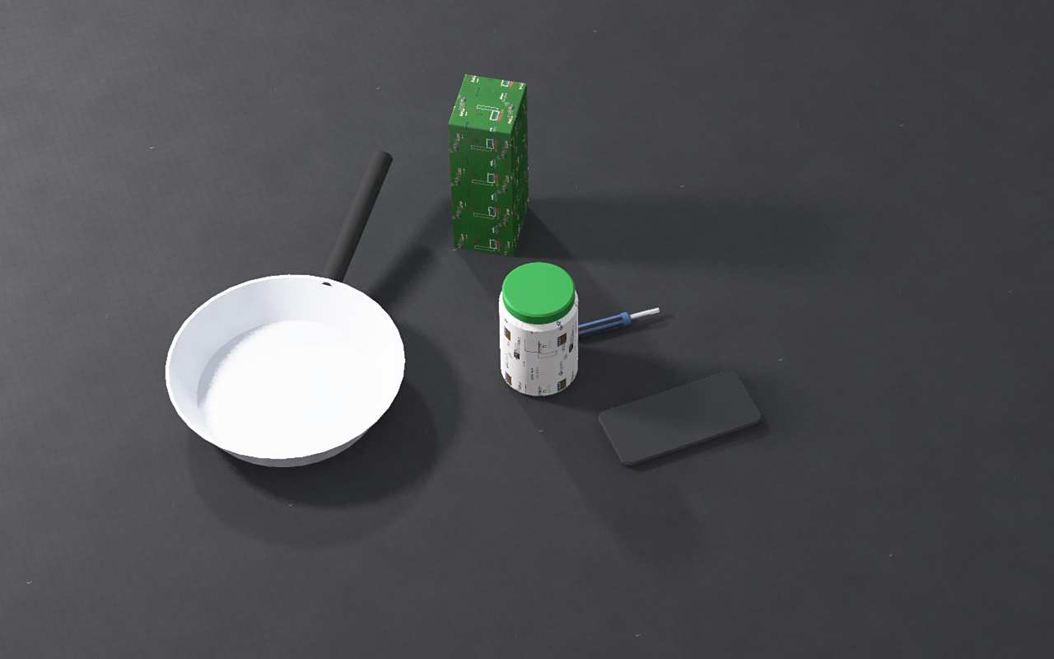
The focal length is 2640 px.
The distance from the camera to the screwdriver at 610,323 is 2.7 m.
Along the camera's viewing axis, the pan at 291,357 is 2.7 m out.
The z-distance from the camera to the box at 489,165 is 2.7 m.
